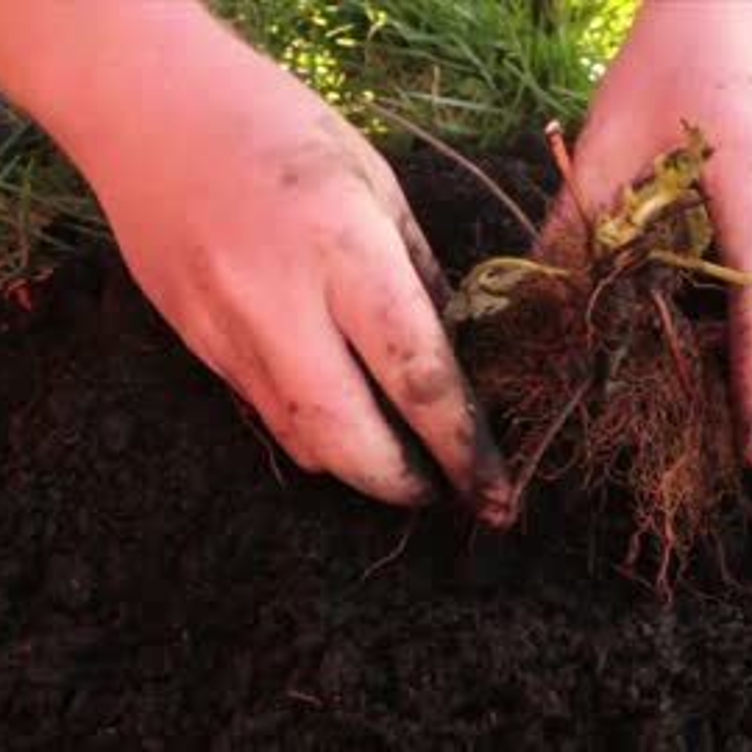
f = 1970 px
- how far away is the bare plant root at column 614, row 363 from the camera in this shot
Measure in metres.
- Close to 0.709m.
